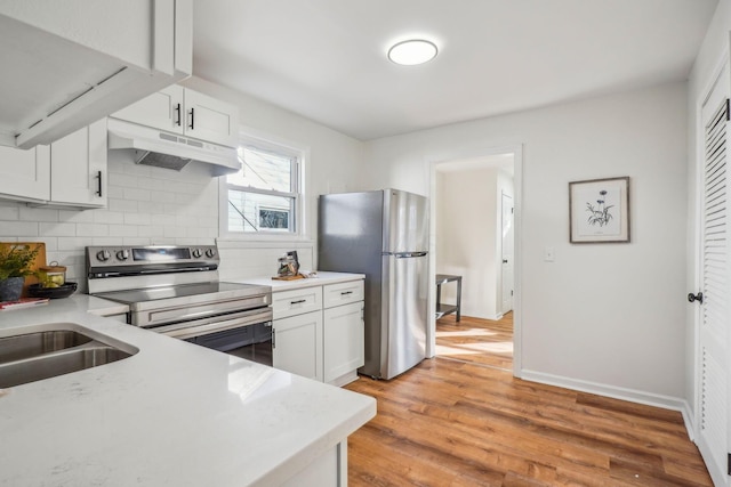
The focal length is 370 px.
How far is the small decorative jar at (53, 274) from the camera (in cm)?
182.1
